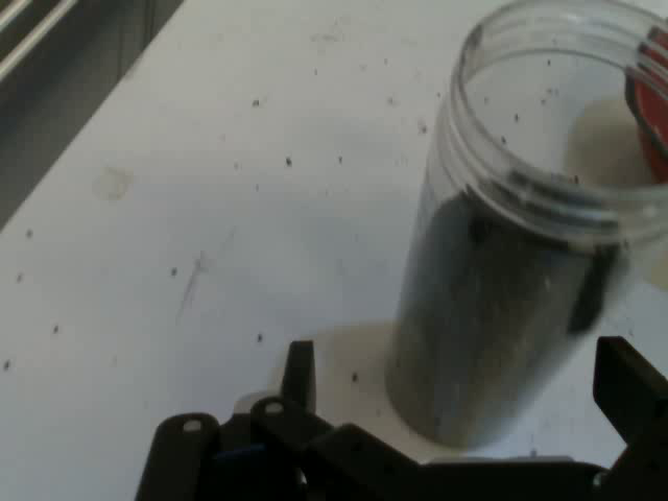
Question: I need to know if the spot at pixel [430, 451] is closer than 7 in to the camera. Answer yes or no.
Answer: No.

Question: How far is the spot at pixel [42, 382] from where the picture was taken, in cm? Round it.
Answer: 29 cm.

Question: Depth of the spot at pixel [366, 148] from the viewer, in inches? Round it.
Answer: 15 in.

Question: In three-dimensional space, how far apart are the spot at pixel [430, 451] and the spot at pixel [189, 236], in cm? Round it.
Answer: 16 cm.

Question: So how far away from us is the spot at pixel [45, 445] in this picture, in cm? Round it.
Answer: 28 cm.

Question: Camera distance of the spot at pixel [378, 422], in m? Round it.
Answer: 0.28 m.

